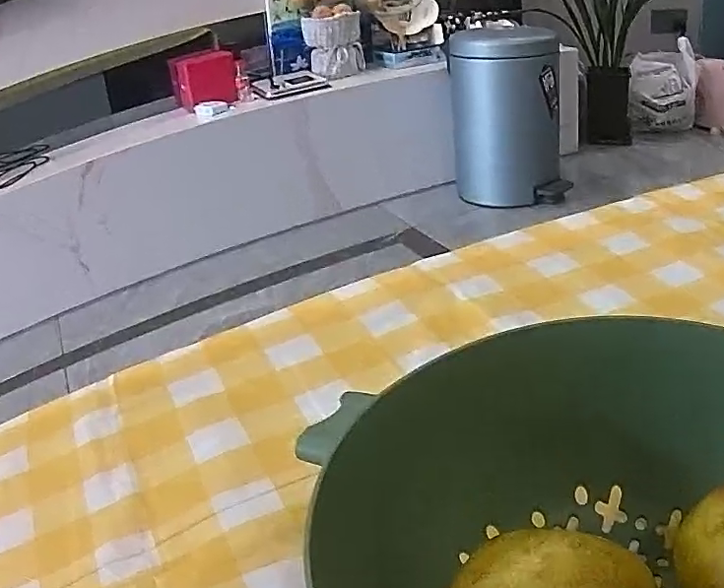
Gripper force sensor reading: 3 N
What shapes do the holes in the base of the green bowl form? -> The holes form crosses and small ovals.
With point (231,27) as zero, what's the depth of point (706,21), in meters? -> by 0.57 m
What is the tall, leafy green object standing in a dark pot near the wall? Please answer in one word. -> Plant
Please report the distance between the lens and the grey pedal bin at (504,112). Give it in meters. -> I'd estimate 1.56 m.
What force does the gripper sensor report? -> 3 N
Please tell me the depth of point (274,114) as seen from the camera. Give it in meters. -> Around 1.59 m.
Estimate the true distance between the grey pedal bin at (504,112) and point (153,499). Give it in meters. -> Estimated: 1.38 m.
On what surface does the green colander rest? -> A table with a checked cloth
